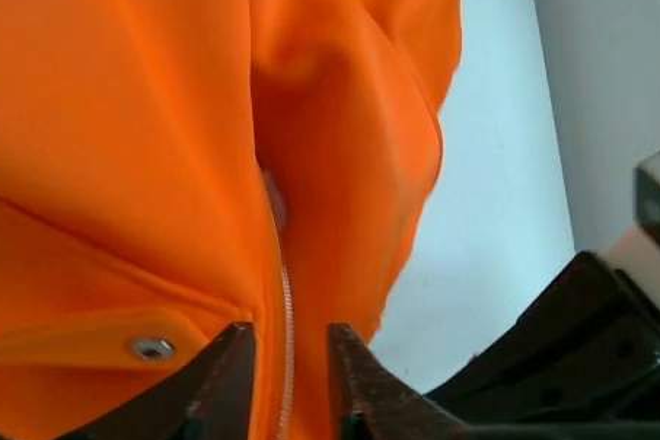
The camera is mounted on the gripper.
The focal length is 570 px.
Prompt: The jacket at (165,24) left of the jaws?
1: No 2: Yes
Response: 2

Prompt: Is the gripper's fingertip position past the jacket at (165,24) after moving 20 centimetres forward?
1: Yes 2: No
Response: 1

